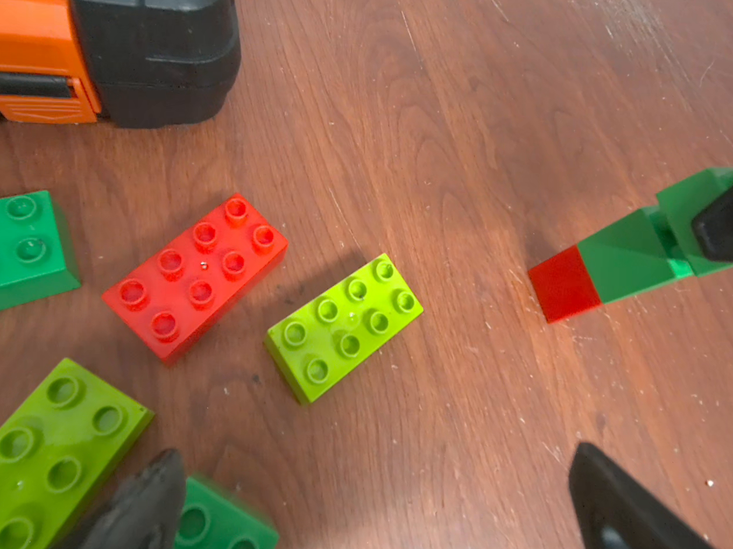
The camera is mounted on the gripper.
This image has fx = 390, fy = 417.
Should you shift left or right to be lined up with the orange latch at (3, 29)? Left.
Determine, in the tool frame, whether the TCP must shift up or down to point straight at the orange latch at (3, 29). Up.
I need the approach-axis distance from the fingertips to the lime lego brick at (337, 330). 6.7 cm.
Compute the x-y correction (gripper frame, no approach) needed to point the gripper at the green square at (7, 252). Left 13.1 cm / up 2.2 cm.
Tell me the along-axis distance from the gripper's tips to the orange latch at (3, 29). 7.7 cm.
